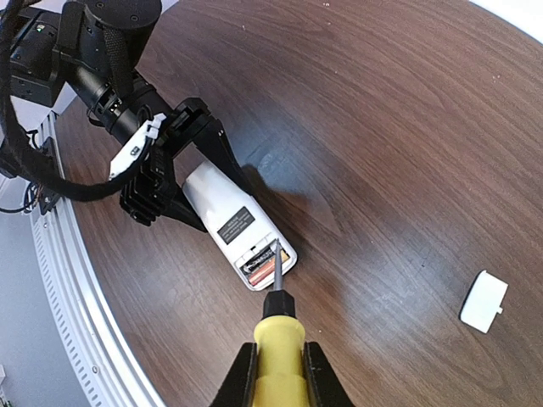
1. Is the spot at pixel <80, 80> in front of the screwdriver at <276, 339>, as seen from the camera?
No.
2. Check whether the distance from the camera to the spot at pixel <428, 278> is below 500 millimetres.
Yes.
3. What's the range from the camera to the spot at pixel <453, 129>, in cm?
Estimated at 26.3 centimetres.
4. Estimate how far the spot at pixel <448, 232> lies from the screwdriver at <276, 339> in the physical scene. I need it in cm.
Somewhere around 21.8 centimetres.
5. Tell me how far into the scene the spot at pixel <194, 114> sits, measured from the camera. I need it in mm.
Roughly 223 millimetres from the viewpoint.
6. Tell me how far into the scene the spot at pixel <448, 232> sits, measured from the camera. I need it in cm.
The spot at pixel <448, 232> sits about 23.4 centimetres away.
